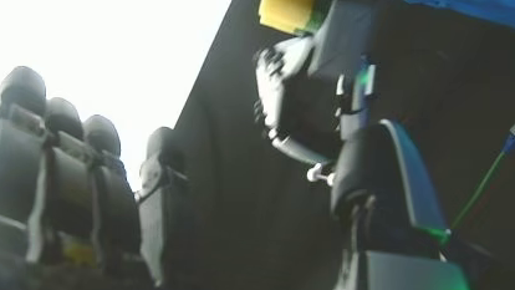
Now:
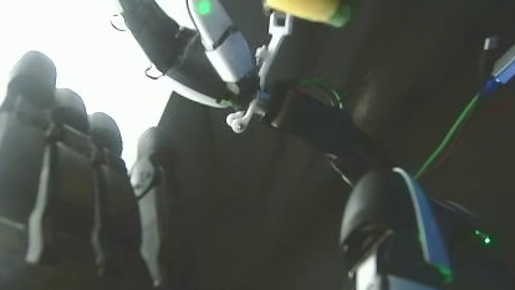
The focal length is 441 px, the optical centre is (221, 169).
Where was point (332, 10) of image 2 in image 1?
[308, 17]
